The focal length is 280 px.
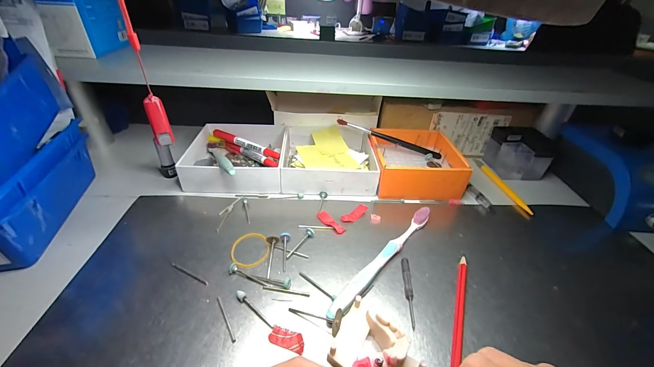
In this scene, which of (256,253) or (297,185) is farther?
(297,185)

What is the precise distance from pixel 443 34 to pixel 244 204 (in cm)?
160.0

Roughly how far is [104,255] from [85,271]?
0.81 inches

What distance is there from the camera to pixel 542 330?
0.242 m

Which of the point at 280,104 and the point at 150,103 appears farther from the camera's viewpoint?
the point at 280,104

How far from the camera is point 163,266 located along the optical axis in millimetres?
276

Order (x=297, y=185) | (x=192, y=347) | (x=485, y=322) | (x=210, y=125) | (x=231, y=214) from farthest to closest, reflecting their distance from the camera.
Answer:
(x=210, y=125) → (x=297, y=185) → (x=231, y=214) → (x=485, y=322) → (x=192, y=347)

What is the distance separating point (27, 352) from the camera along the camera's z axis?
21.5 centimetres

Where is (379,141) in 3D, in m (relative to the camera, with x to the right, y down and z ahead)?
(0.086, -0.069, 0.462)

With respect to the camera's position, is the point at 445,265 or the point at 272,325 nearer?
the point at 272,325

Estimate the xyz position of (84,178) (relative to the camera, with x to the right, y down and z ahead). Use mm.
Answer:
(-313, -6, 362)

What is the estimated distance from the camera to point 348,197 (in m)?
0.389

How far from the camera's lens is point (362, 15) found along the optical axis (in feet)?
5.432

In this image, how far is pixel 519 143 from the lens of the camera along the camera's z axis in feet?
1.456

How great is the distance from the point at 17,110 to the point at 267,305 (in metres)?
0.296

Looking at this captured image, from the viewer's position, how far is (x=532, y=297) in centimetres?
27.0

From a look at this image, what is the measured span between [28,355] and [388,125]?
0.469m

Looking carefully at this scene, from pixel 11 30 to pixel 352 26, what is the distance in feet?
5.499

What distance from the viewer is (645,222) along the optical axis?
0.345 m

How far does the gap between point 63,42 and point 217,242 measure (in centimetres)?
33.8

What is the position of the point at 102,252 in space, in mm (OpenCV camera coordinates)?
(-232, 71, 290)

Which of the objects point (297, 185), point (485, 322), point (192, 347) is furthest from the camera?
point (297, 185)

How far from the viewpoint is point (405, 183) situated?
375 mm
